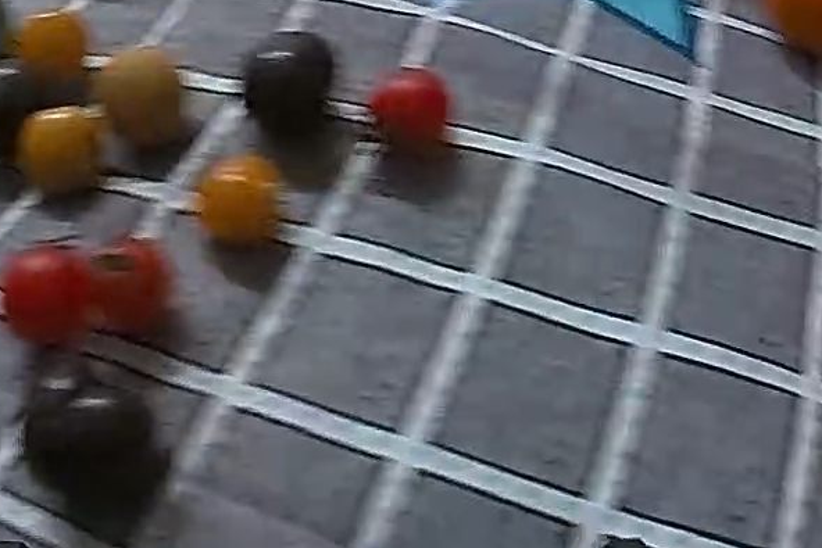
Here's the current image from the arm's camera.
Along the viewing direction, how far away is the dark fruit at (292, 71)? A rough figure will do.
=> 202 mm, roughly.
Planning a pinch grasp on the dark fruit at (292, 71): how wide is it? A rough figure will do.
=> About 22 mm, judging by the image.
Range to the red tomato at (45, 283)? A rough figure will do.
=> It's roughly 177 mm from the lens.
